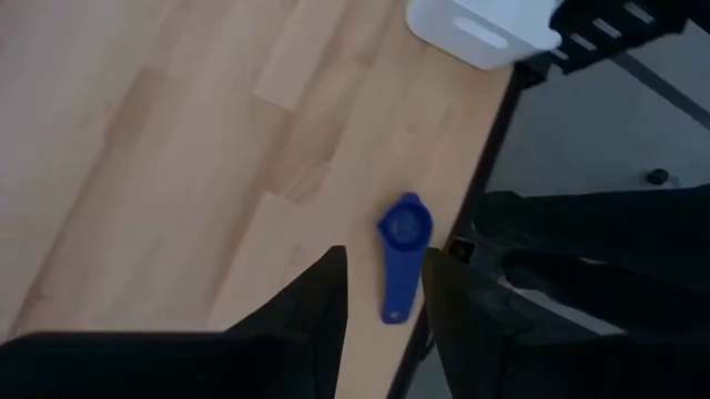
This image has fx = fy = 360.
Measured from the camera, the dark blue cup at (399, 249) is 13.9in away.
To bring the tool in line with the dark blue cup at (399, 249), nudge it right.
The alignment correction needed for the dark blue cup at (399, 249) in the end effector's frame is 1.2in right and 4.3in down.
